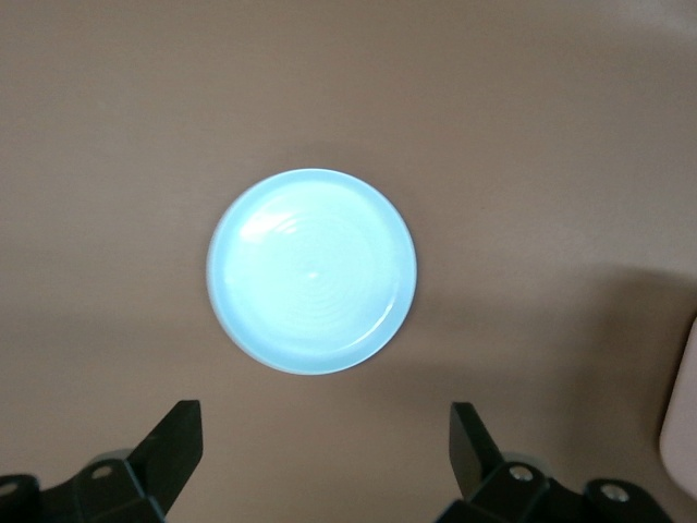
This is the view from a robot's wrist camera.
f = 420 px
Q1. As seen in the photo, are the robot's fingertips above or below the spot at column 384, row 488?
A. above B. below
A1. A

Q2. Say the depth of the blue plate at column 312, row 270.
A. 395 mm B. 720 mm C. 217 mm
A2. A

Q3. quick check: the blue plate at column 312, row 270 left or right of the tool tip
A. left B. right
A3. A

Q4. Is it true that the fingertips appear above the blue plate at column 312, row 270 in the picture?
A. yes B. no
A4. B

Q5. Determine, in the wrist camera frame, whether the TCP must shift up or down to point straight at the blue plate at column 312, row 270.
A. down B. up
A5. B

